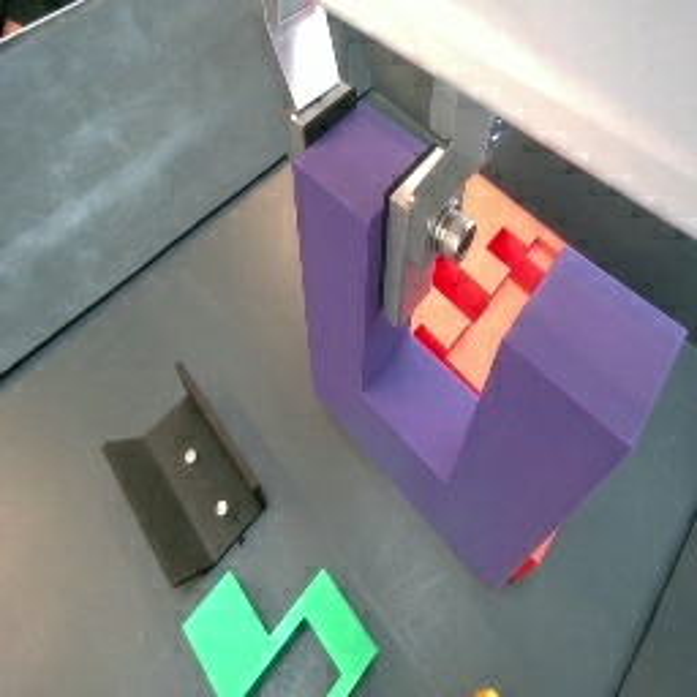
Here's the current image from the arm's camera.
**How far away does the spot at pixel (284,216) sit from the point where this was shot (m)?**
0.528 meters

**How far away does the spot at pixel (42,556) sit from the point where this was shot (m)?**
0.366 meters

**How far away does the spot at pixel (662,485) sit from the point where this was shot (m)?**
0.387 meters

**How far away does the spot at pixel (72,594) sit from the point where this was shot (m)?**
0.353 meters

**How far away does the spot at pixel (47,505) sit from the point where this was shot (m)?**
0.384 meters

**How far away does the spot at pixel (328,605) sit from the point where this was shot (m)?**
0.322 meters

